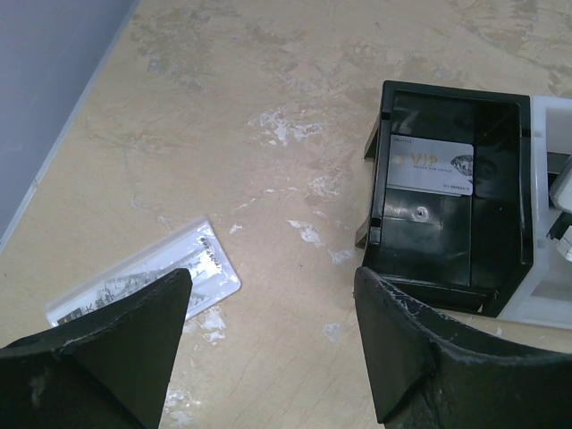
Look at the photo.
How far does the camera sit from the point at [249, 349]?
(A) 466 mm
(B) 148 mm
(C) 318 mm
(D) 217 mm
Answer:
(C)
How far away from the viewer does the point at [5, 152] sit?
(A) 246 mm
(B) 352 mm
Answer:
(B)
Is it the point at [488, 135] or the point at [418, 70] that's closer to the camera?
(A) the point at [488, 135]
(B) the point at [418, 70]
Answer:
(A)
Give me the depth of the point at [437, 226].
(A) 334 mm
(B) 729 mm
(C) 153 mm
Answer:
(A)
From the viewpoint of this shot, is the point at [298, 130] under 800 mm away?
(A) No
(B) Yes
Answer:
(B)
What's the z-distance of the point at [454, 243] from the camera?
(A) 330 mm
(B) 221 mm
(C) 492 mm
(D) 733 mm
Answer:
(A)
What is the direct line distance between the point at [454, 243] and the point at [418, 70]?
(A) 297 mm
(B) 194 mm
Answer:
(B)
